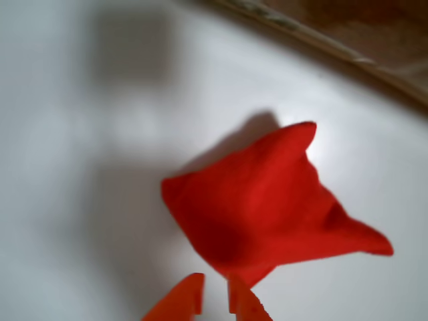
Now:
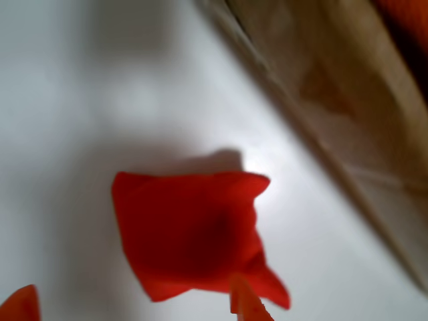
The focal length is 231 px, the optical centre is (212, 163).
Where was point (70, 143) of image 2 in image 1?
[114, 170]
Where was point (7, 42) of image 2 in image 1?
[24, 105]
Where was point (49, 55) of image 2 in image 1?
[62, 100]
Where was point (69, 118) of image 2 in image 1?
[103, 148]
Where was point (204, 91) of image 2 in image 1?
[209, 66]
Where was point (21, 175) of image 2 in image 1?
[88, 214]
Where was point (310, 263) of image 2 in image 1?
[398, 197]
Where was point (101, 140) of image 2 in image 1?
[138, 156]
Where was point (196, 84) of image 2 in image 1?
[199, 63]
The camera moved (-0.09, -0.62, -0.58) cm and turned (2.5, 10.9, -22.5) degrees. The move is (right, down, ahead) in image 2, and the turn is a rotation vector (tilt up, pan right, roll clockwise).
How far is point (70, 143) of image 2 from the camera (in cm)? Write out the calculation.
In image 1: (114, 170)
Lens distortion: small
With the camera's turn undone = (114, 170) rotated by (-2.5, -10.9, 22.5) degrees = (62, 130)
Shift in y = 130 - 143 = -13 px
Pixels from centre = 130 - 163 = -33 px
Depth = (focal length * move down - pixels from centre * move ahead) / shift = (231 * (-0.62) - (-33) * (-0.58)) / (-13) = (-143.22 - 19.14) / (-13) = -162.36 / (-13) = 12.5 cm
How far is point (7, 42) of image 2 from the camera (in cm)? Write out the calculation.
In image 1: (24, 105)
Lens distortion: too large to triangulate
Estimated depth ~ 10.5 cm
